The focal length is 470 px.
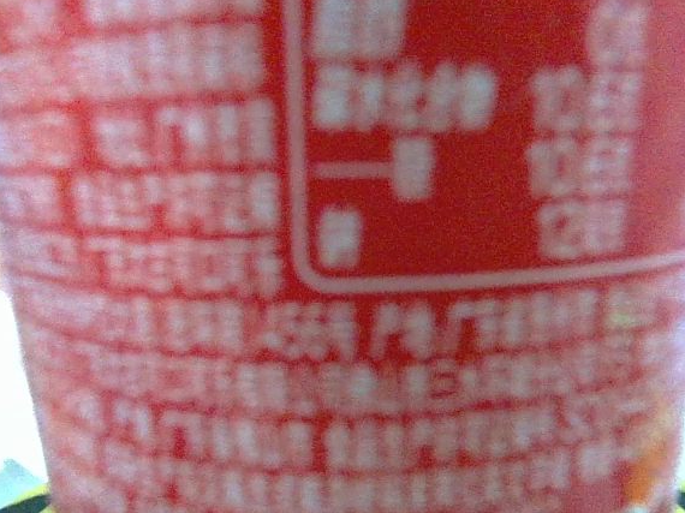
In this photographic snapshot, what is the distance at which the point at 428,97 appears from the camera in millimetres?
47

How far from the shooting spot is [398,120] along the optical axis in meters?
0.05

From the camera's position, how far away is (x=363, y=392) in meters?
0.05

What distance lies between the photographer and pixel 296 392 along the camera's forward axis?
53 mm

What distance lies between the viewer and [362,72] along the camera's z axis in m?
0.05

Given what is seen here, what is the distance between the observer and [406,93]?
0.155 ft

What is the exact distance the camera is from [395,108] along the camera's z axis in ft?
0.15

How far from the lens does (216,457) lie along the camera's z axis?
0.06 meters

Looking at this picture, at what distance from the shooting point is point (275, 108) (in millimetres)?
47
